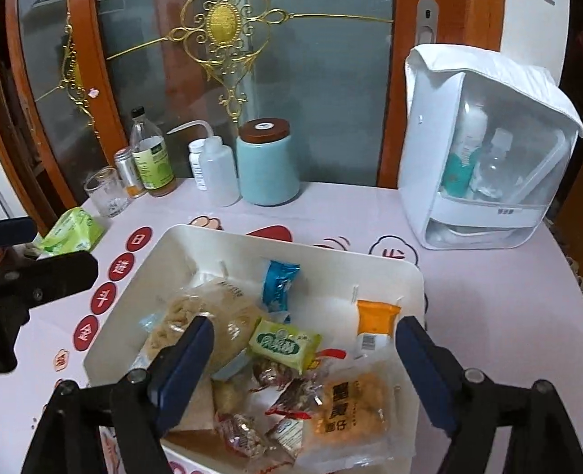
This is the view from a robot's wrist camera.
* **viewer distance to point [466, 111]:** 25.8 cm.
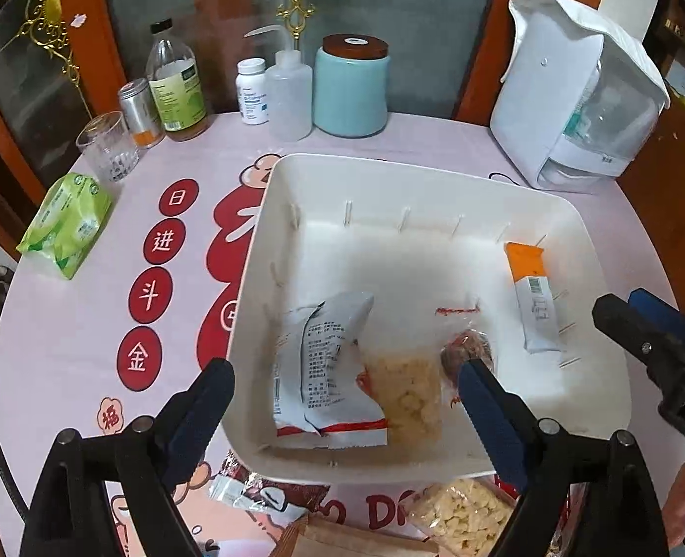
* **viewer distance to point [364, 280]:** 28.4 cm.
